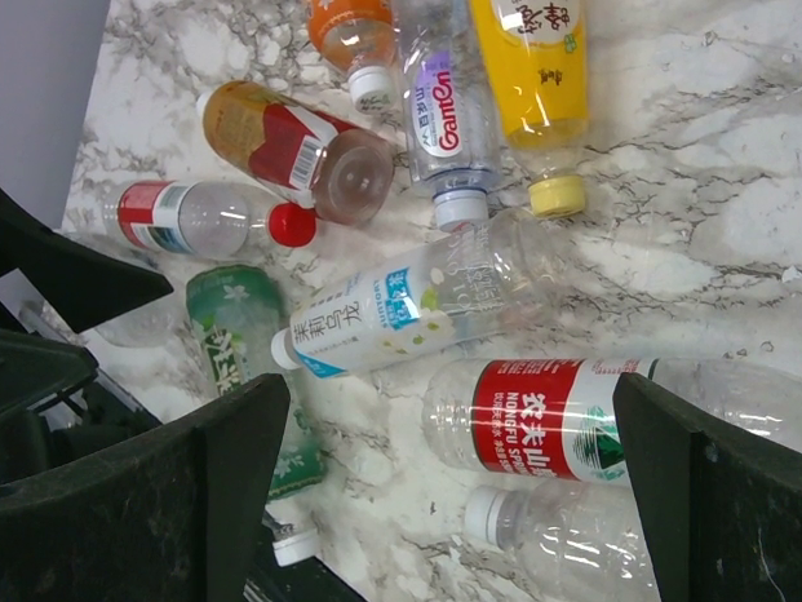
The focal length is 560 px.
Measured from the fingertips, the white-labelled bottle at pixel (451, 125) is 21 centimeters away.
